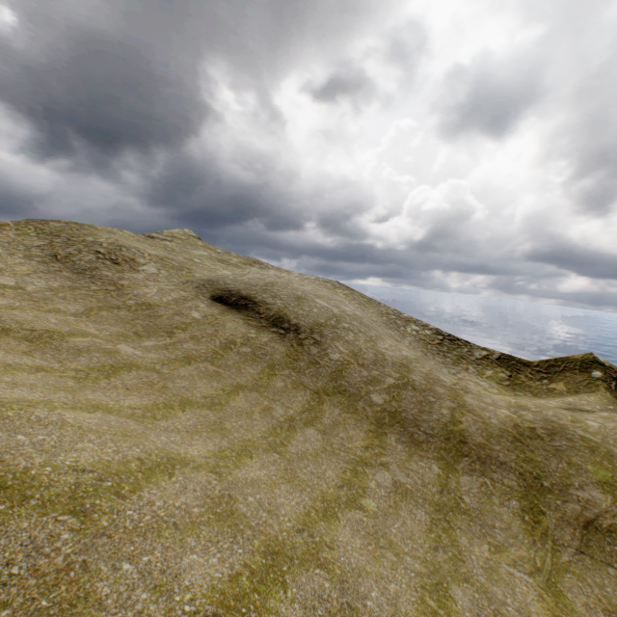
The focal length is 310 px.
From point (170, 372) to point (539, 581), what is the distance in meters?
14.4

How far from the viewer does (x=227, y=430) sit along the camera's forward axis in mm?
10742

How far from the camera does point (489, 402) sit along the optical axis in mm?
17766

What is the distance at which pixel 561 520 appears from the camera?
11.3 meters

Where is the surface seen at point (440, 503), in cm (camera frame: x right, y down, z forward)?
(468, 695, 1098)

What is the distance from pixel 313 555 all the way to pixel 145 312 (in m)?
16.1

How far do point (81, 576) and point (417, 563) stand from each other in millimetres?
7718

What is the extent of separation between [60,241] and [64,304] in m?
12.9

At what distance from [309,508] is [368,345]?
13969 mm

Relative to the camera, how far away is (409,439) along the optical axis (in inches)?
545

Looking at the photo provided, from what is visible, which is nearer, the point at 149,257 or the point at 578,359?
the point at 149,257

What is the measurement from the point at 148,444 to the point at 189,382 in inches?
222

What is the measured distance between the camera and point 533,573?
9305 mm

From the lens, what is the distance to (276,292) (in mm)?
24734

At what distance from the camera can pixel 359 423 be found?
1419 centimetres

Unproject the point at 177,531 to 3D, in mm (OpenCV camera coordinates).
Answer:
(-2345, 4007, 5539)

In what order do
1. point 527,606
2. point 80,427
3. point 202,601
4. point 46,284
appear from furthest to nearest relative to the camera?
point 46,284, point 527,606, point 80,427, point 202,601

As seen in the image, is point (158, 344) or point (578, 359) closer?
point (158, 344)

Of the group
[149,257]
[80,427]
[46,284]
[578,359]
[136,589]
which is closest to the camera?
[136,589]

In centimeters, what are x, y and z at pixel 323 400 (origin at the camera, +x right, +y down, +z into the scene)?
(73, 452, 1515)

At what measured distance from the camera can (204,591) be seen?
476cm

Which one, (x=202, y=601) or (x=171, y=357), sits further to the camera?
(x=171, y=357)

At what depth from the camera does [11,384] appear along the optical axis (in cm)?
790
